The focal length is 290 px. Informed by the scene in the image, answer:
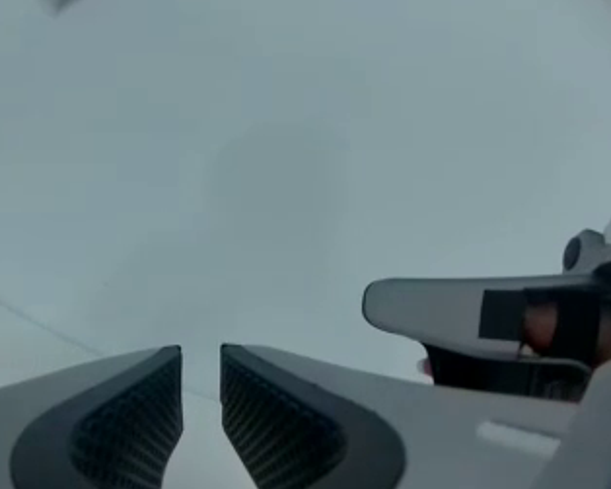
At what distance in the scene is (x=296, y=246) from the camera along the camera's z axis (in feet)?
1.867

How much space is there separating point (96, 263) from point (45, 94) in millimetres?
459

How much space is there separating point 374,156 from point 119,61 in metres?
0.613

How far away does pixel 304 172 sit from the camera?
572mm

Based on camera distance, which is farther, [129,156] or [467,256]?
[467,256]

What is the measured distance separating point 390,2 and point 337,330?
0.760 meters

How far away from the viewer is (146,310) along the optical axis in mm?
521

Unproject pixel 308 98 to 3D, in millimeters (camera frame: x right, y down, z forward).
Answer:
(18, -299, 575)

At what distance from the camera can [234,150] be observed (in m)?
0.550

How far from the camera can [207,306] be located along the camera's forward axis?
54.2 cm

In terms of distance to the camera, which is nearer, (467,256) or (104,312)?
(104,312)

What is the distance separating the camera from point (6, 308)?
0.425 metres

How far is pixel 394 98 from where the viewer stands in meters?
0.603

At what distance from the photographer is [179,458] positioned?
13.83 inches

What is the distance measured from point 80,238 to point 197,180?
28.6cm

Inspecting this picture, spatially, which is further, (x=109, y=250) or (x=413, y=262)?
(x=413, y=262)

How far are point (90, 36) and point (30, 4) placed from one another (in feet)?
0.658

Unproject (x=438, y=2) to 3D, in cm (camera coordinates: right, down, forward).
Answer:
(39.0, -59.4, 63.2)

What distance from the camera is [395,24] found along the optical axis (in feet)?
2.003

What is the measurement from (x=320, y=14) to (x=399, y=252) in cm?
55.4

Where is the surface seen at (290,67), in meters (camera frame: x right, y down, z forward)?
(-0.013, -0.375, 0.570)
